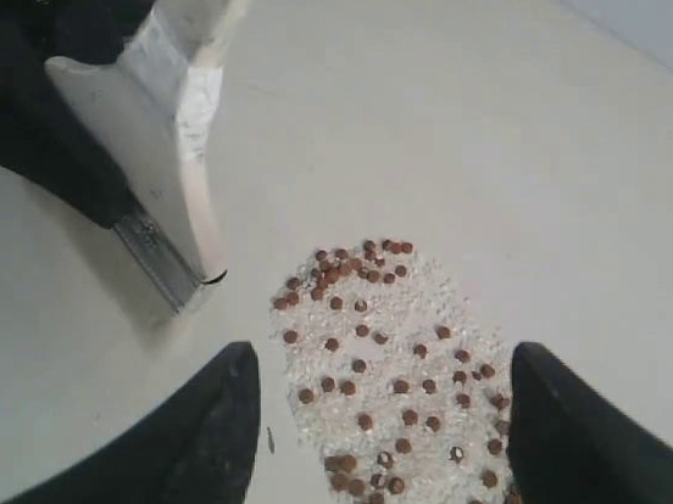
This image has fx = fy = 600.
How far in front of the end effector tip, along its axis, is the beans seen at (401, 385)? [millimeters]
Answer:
Something like 180 millimeters.
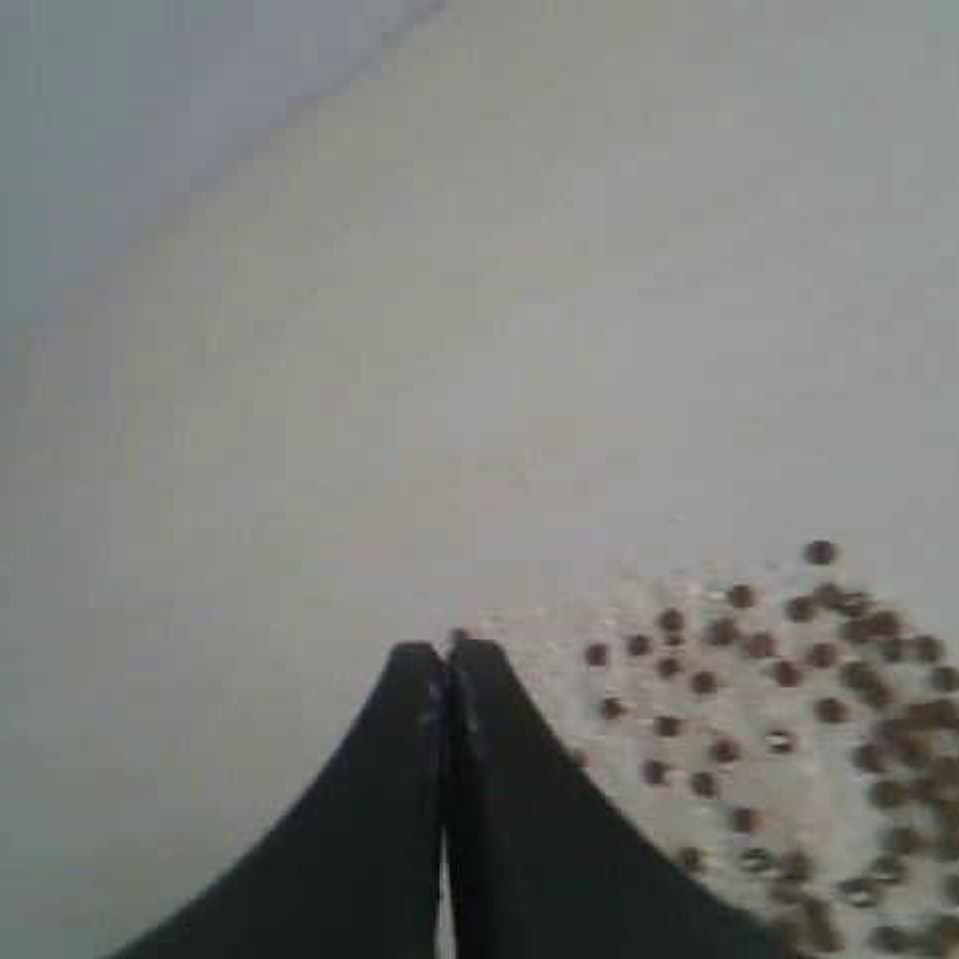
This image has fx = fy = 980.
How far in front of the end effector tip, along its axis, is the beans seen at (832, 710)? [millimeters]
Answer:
Something like 151 millimeters.
